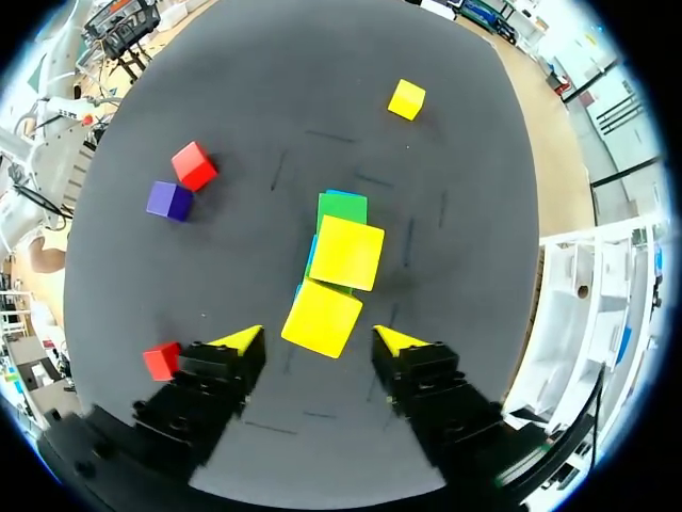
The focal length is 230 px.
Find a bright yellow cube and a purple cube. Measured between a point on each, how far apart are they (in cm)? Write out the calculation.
Bright yellow cube: pixel (348, 245), depth ≈ 10.2 cm
Purple cube: pixel (168, 202), depth ≈ 15.6 cm
Difference in the image plane ≈ 15.0 cm
Depth difference = 15.6 − 10.2 = 5.4 cm
Straight-line distance = √(difference in the image plane² + depth difference²) = √(15.0² + 5.4²) = 15.9 cm
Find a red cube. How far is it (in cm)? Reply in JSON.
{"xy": [195, 170], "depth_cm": 16.3}
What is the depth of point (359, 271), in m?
0.101
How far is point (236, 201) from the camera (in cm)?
19.0
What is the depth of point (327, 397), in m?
0.179
